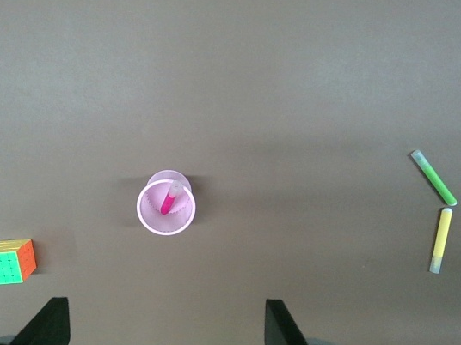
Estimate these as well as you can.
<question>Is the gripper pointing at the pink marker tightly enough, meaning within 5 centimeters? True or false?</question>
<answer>true</answer>
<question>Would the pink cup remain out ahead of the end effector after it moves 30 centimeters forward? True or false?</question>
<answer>true</answer>
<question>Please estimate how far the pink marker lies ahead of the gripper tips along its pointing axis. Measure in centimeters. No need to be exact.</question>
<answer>34 centimeters</answer>
